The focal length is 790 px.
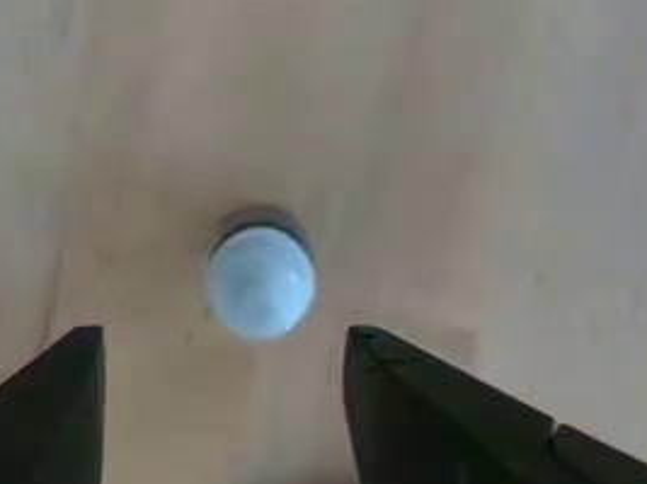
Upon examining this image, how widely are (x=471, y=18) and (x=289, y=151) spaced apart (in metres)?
0.042

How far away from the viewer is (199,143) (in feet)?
0.519

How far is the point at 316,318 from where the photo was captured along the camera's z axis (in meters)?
0.166

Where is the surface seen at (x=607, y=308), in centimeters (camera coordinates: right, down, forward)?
(5.5, 1.3, 17.0)

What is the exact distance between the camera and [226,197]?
16.1 centimetres

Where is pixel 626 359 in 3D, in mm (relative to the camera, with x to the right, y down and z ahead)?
(59, 23, 172)

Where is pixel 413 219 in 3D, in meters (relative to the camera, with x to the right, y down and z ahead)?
(0.017, -0.005, 0.164)

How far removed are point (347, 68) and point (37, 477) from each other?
111 millimetres

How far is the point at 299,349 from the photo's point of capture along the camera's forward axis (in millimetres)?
167

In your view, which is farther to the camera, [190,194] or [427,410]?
[190,194]

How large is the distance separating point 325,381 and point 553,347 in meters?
0.046

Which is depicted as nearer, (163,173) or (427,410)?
(427,410)

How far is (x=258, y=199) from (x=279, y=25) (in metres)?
0.035

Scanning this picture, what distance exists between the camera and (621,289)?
17.0cm

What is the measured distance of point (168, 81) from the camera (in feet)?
0.510

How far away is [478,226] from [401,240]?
0.015 metres

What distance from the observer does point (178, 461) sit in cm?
17.0

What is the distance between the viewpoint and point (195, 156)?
15.9 cm

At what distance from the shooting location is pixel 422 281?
167 mm

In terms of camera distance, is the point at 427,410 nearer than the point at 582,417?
Yes

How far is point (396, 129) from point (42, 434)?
4.19 inches
